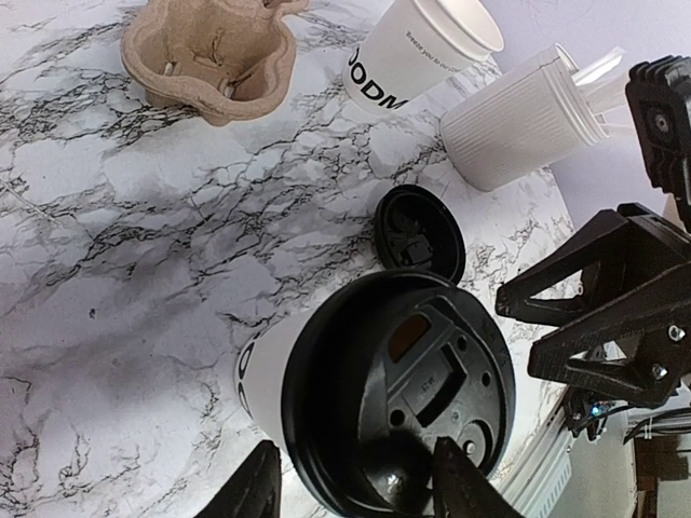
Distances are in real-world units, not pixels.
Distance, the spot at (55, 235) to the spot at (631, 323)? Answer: 26.5 cm
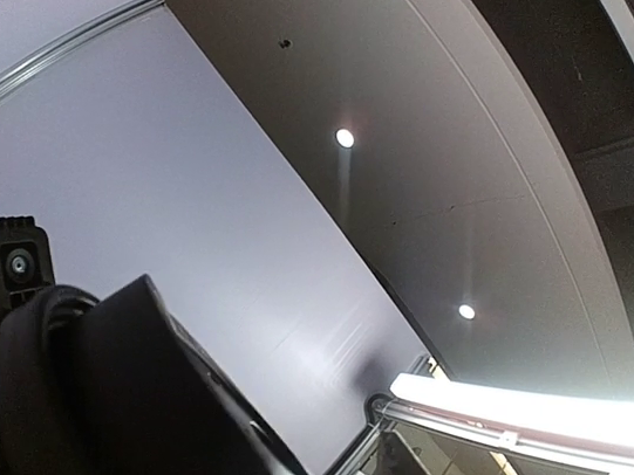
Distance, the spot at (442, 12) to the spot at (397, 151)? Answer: 78.5 cm
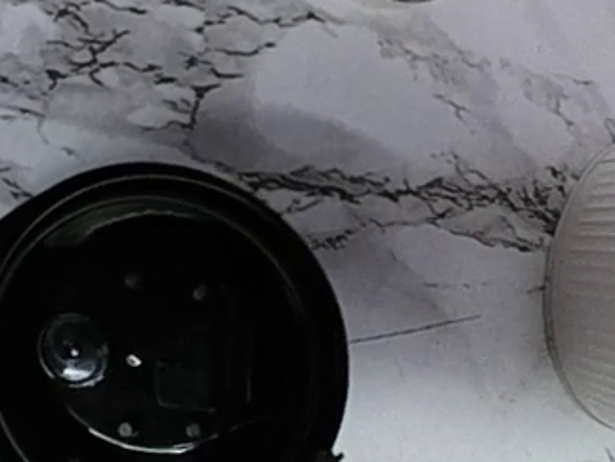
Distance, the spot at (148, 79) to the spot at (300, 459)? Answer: 10.8 cm
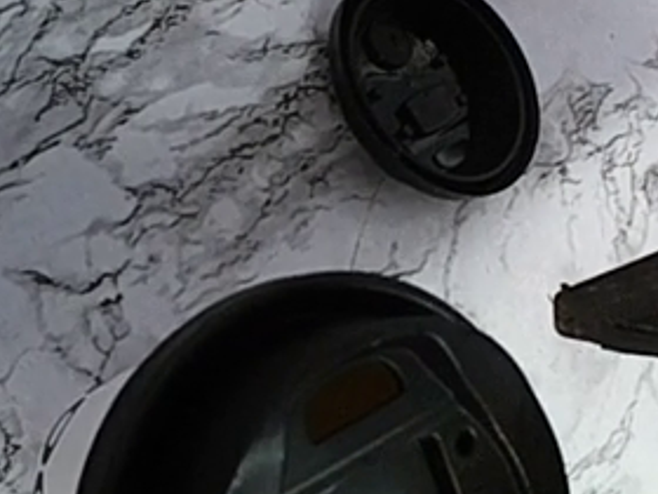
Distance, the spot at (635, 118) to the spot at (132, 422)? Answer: 33.7 cm
